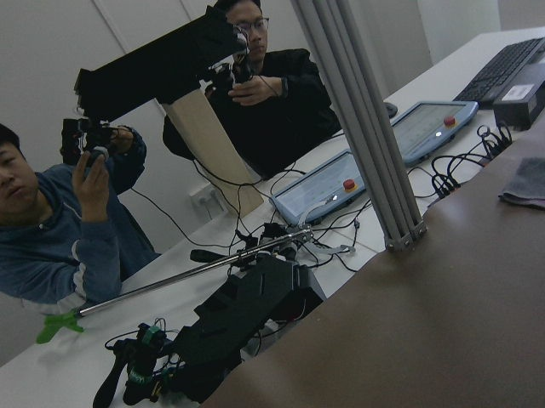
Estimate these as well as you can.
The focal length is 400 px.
how far apart the surface at (400, 278) and the surface at (262, 56)
Answer in inches.
~45.5 inches.
Under 29 inches from the camera, the surface at (12, 229)? Answer yes or no.
No.
Is the surface at (194, 378) further away from the camera than the surface at (286, 170)? Answer yes or no.
No.
Along the viewing direction, how far away is the surface at (262, 56)? Answer in inches.
~59.4 inches.
Does the surface at (92, 108) appear deeper in the image than the surface at (400, 278)? Answer yes or no.
Yes.
Give me the range from the camera to the surface at (500, 378). Answer in inches.
~17.0 inches.
How far is the surface at (194, 378) away from the surface at (12, 229)? Answer in inches.
~27.1 inches.
